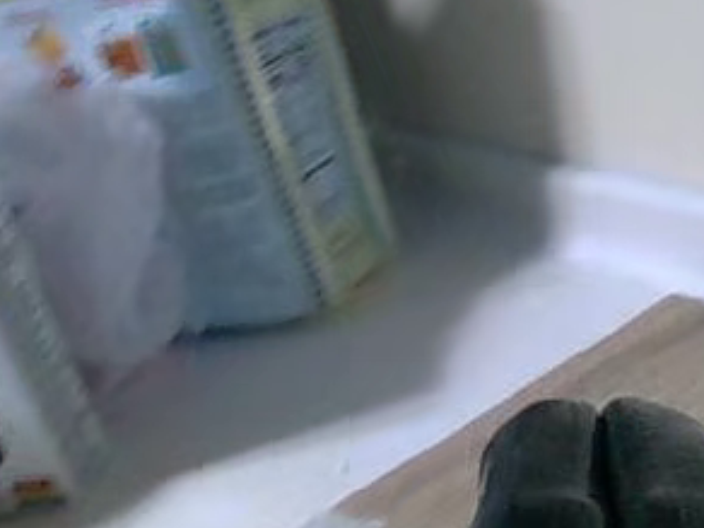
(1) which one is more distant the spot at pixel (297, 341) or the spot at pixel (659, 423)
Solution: the spot at pixel (297, 341)
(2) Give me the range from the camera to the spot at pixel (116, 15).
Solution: approximately 374 mm
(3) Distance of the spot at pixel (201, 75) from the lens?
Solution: approximately 373 mm
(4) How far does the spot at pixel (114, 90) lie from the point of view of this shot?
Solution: approximately 379 mm
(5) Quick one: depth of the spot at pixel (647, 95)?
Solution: approximately 362 mm
